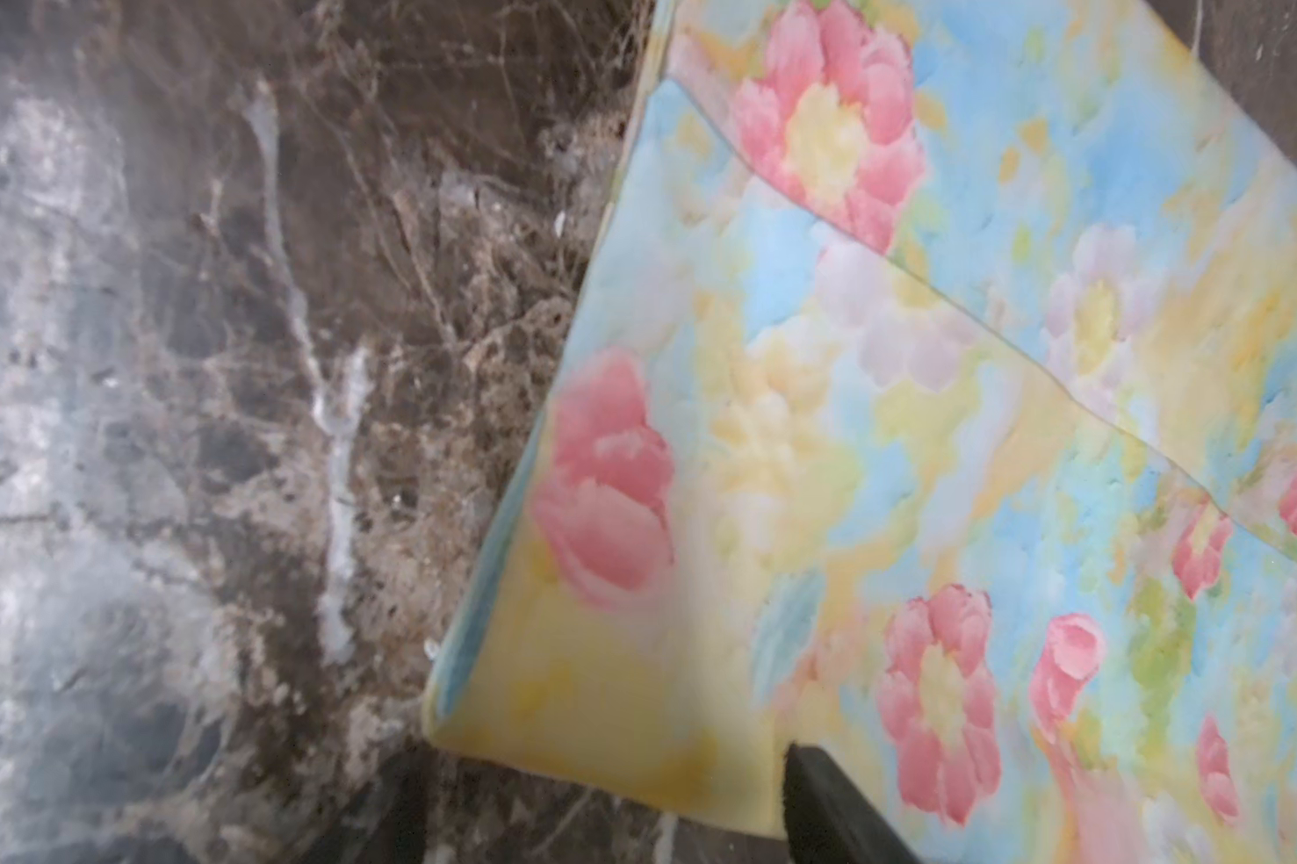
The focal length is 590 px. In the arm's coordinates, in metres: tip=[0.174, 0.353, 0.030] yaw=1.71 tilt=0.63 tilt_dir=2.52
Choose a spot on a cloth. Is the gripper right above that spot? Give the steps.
Cloth: pixel (995, 399)
Going straight down, the gripper lands at: (603, 784)
Error right in the image ≈ 0.100 m
Error up in the image ≈ 0.061 m
Image right, in the arm's axes = (cos(yaw), sin(yaw)) = (cos(1.71), sin(1.71)) = (-0.139, 0.990)
Image up, in the arm's axes = (-sin(yaw), cos(yaw)) = (-0.990, -0.139)
Move = error right * image right + error up * image up = 0.100 * (-0.139, 0.990) + 0.061 * (-0.990, -0.139) = (-0.074, 0.091) m
Target = tip + move = (0.174, 0.353) + (-0.074, 0.091) = (0.100, 0.444) m
Distance to move = sqrt((-0.074)^2 + 0.091^2) = 0.117 m
Lined up (within 0.02 m)? 0.117 >= 0.02, so no
